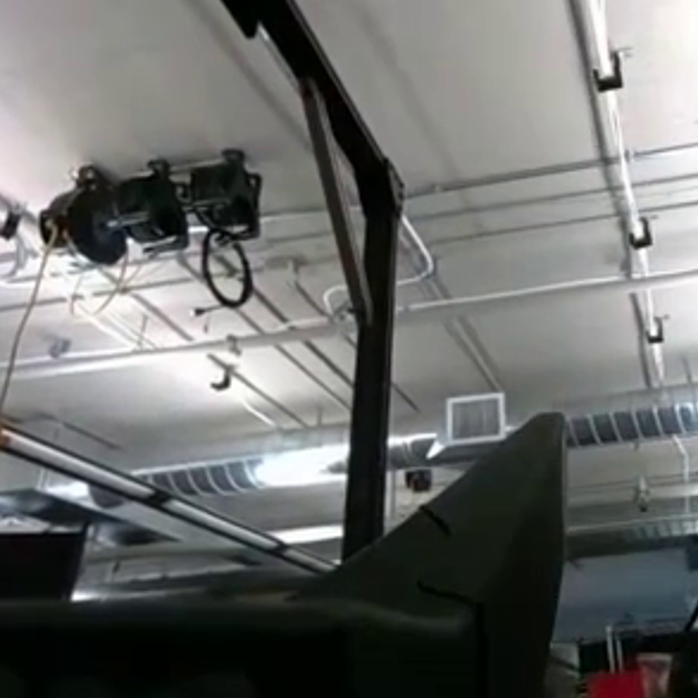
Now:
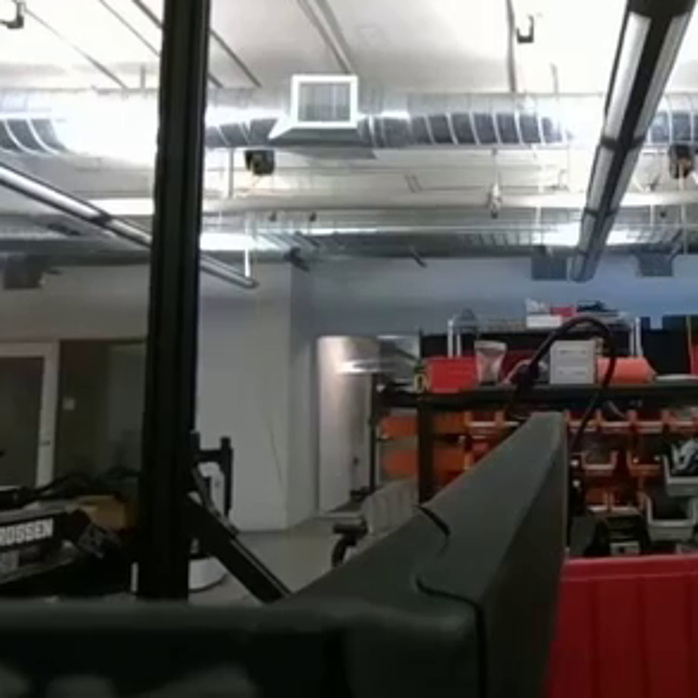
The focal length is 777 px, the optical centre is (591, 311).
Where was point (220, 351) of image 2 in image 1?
hidden
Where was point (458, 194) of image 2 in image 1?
[605, 491]
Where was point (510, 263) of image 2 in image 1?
[664, 556]
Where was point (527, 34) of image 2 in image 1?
[656, 335]
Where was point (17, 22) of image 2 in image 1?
[225, 383]
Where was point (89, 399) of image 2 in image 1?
out of view
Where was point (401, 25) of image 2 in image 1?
[541, 342]
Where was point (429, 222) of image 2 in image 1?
[580, 522]
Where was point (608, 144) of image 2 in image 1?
out of view
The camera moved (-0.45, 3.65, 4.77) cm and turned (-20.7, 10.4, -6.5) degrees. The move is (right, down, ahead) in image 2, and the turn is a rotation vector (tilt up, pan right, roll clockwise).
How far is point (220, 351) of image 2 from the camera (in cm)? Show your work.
In image 1: hidden, so can't triangulate
Depth ≈ 566.6 cm
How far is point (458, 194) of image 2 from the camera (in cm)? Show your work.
In image 1: (605, 491)
Lens distortion: small
With the camera's turn undone = (605, 491) rotated by (20.7, -10.4, 6.5) degrees = (458, 199)
Parallax in y = 199 − 194 = 5 px, too small to triangulate
Depth ≈ 527.1 cm
